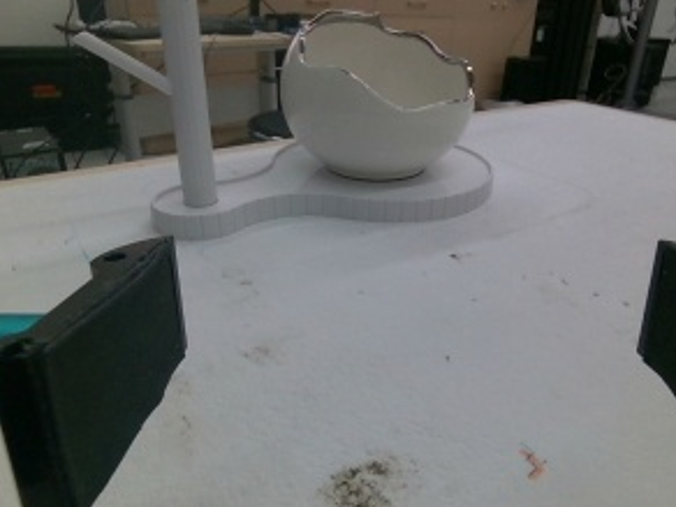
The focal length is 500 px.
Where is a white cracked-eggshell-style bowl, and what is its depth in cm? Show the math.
Position in the image: (373, 126)
Endpoints: (286, 62), (457, 139)
Size in pixels = √((457 − 286)² + (139 − 62)²) = 188 px
Actual size ≈ 12.3 cm
Depth = focal length × actual size ÷ size in pixels = 500 × 12.3 ÷ 188 = 32.7 cm
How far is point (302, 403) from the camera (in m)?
0.180
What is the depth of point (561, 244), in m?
0.303
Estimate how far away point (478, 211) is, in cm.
34.3
